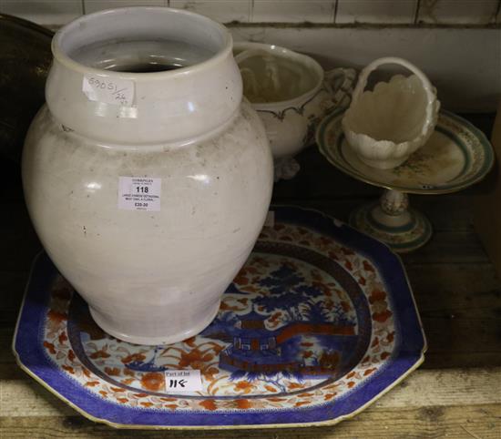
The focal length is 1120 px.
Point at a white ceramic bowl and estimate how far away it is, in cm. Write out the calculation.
Pixel: (290, 95)
Opposite edges: (257, 43), (313, 139)
Apparent span = sqrt((313 - 257)^2 + (139 - 43)^2) = 111 px
Real span ≈ 14.3 cm
Distance = focal length * real span / apparent span = 1120 * 14.3 / 111 = 144.3 cm
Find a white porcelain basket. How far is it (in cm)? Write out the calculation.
Pixel: (391, 116)
Opposite edges: (364, 162), (417, 68)
Apparent span = sqrt((417 - 364)^2 + (162 - 68)^2) = 108 px
Real span ≈ 13.7 cm
Distance = focal length * real span / apparent span = 1120 * 13.7 / 108 = 142.1 cm
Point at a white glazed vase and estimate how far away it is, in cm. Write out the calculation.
Pixel: (154, 152)
Opposite edges: (138, 7), (157, 343)
Apparent span = sqrt((157 - 138)^2 + (343 - 7)^2) = 337 px
Real span ≈ 33.6 cm
Distance = focal length * real span / apparent span = 1120 * 33.6 / 337 = 111.7 cm
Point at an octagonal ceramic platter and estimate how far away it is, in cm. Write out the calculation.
Pixel: (254, 345)
Opposite edges: (28, 371), (414, 312)
Apparent span = sqrt((414 - 28)^2 + (371 - 312)^2) = 390 px
Real span ≈ 44.3 cm
Distance = focal length * real span / apparent span = 1120 * 44.3 / 390 = 127.2 cm
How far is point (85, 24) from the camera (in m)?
1.153
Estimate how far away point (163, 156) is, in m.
1.097
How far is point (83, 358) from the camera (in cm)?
125.4
